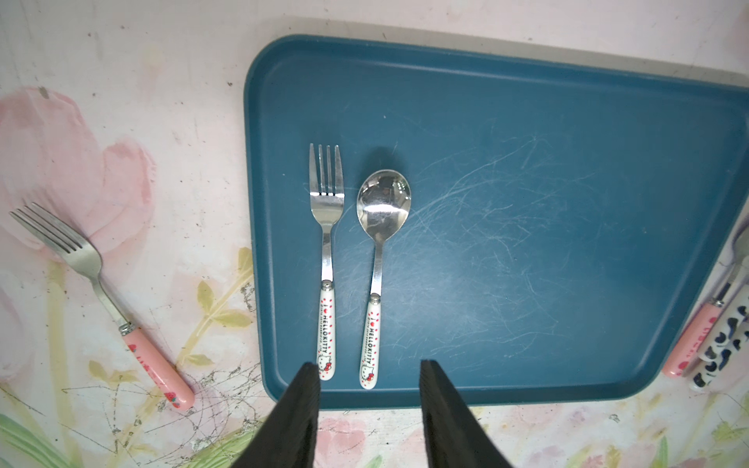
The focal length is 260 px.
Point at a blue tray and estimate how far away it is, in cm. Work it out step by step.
Location: (575, 174)
Opposite edges: (496, 56), (496, 403)
Span in pixels = 403 - 56 = 347 px
Real span ≈ 27.8 cm
Distance = focal length · real span / span in pixels = 260 · 27.8 / 347 = 20.8 cm
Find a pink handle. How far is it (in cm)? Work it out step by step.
Location: (160, 369)
Opposite edges: (130, 332), (189, 408)
Span in pixels = √((189 - 130)² + (408 - 332)²) = 96 px
Real span ≈ 7.9 cm
Distance = focal length · real span / span in pixels = 260 · 7.9 / 96 = 21.4 cm
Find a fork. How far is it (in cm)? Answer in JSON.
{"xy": [61, 238], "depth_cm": 18.0}
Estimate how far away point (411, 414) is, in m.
0.26
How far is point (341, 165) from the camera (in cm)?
17.8
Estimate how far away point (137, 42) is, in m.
0.15
